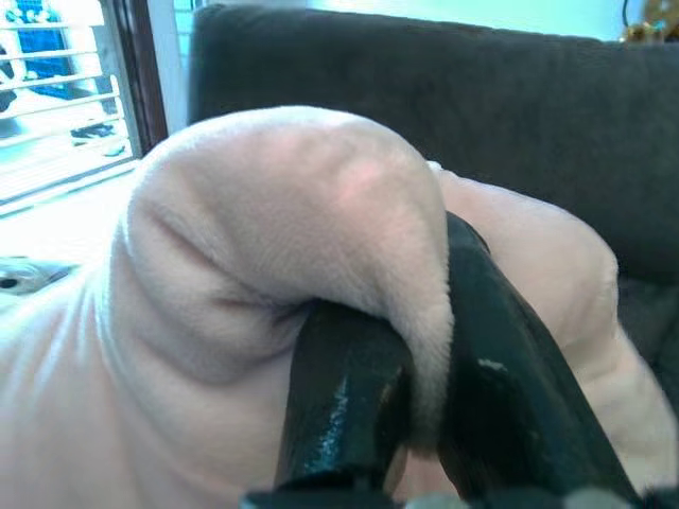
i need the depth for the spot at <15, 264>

About 48.4 cm

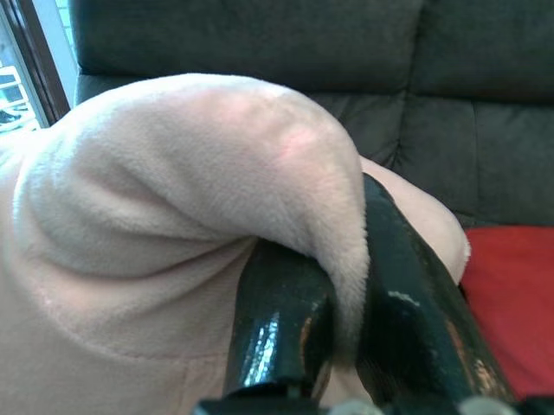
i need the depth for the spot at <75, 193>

About 7.2 cm

